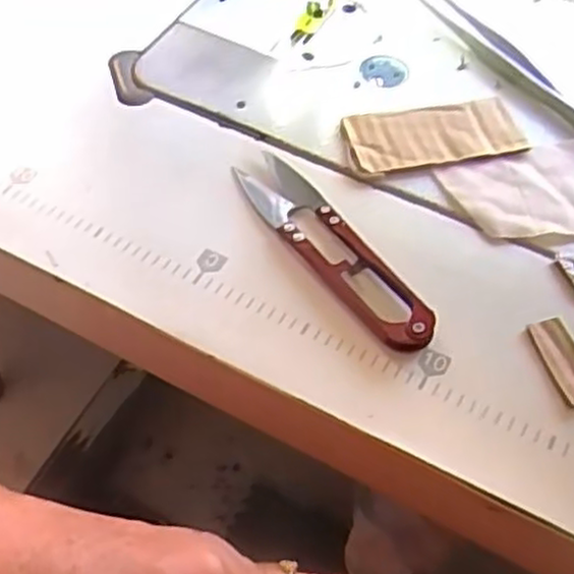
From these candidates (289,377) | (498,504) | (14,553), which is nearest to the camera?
(14,553)

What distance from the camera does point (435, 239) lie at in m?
0.33

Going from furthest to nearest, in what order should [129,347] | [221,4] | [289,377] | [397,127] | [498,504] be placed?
[221,4], [397,127], [129,347], [289,377], [498,504]

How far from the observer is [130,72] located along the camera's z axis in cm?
39.5

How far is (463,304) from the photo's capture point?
0.31 m

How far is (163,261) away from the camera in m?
0.32

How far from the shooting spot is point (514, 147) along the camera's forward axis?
357 millimetres

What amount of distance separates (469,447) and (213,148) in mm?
180

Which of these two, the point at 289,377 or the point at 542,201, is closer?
the point at 289,377

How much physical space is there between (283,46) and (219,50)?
1.32 inches

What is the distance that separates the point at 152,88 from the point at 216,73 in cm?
3.3

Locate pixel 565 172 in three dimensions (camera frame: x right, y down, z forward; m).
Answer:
(0.124, -0.050, 0.353)

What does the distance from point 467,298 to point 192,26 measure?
21.5cm

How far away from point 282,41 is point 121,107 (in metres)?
0.09

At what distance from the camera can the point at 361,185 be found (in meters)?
0.35

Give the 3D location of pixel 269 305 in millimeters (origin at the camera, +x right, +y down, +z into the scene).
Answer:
(-7, 8, 304)

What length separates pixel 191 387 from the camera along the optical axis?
30.8cm

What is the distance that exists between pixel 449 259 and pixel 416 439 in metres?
0.09

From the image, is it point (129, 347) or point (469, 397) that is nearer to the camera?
point (469, 397)

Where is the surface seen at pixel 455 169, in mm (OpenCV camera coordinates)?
(75, -52, 350)

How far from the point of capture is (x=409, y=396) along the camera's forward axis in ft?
0.92

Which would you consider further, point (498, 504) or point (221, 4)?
point (221, 4)

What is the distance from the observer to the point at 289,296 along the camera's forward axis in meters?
0.31
